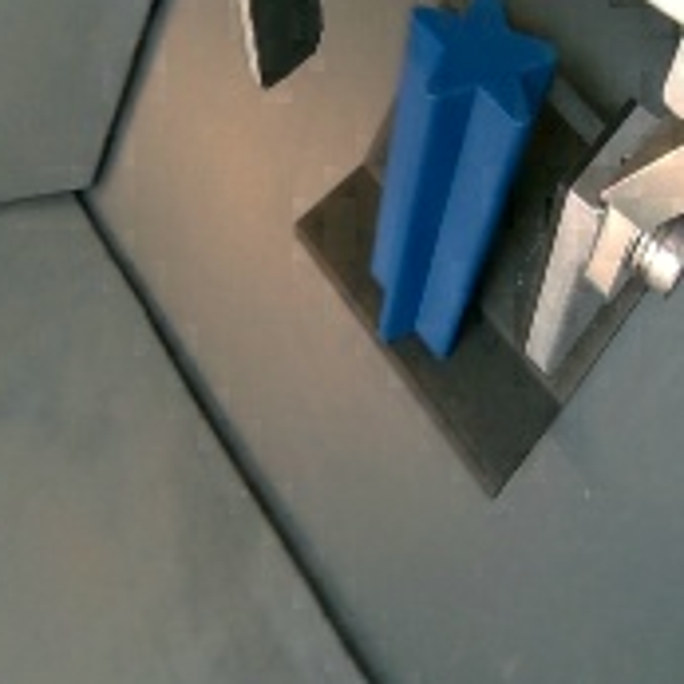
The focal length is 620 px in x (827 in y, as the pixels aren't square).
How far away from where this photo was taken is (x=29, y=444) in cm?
35.8

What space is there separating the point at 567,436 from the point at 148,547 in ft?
0.722

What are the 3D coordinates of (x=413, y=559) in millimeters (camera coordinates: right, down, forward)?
(35, 78, 300)

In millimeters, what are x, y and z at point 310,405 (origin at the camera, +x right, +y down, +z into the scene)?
(-16, 24, 325)

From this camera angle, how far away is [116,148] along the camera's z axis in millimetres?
389

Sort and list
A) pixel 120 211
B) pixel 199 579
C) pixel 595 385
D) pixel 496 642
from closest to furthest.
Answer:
pixel 595 385 → pixel 496 642 → pixel 199 579 → pixel 120 211

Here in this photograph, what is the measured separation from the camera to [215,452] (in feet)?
1.154

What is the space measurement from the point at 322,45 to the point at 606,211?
0.219 m

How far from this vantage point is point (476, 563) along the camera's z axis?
0.280 m

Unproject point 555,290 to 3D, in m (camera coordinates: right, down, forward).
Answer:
(0.042, -0.008, 0.119)

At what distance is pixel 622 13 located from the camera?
0.714 feet

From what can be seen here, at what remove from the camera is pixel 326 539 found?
329mm

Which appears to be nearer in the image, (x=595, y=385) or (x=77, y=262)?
(x=595, y=385)

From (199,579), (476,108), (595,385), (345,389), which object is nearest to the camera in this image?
(476,108)

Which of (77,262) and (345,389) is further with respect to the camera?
(77,262)

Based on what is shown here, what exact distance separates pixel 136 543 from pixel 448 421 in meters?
0.189

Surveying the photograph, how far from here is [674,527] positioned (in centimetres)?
23.0

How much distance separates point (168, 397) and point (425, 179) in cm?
22.6

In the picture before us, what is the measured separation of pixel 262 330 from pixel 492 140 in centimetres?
19.2

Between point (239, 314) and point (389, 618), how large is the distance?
144 mm

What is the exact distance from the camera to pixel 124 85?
37.3 cm

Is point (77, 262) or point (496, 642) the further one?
point (77, 262)

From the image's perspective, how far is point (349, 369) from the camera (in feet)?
1.010
